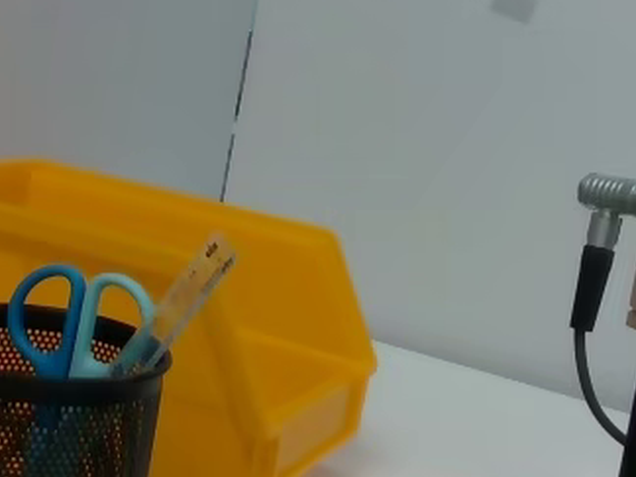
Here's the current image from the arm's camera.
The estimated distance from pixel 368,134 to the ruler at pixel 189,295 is 53.3 cm.
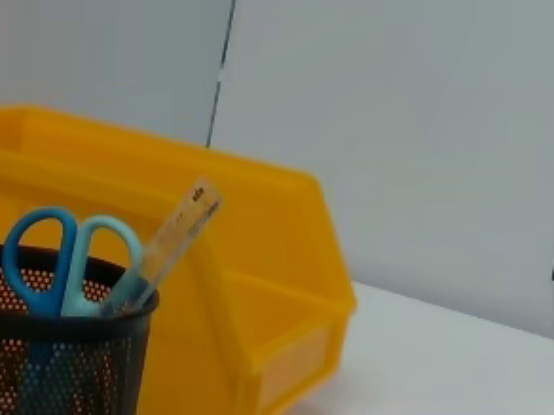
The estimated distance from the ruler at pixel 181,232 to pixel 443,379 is 36.2 cm.
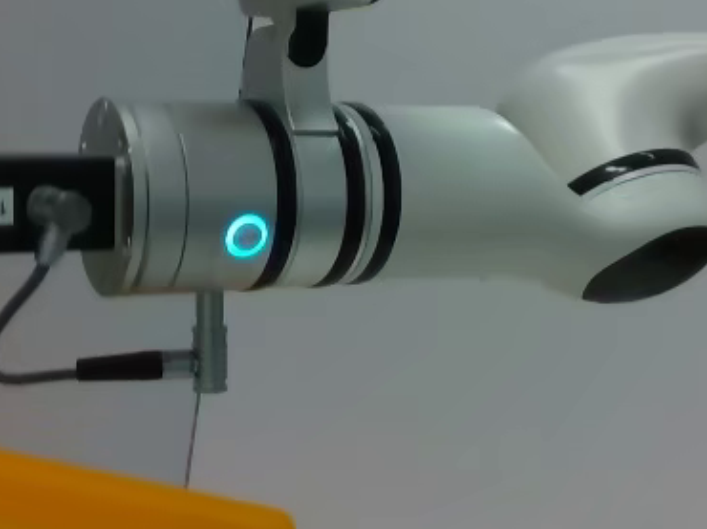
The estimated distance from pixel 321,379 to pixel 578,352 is 18.6 cm.
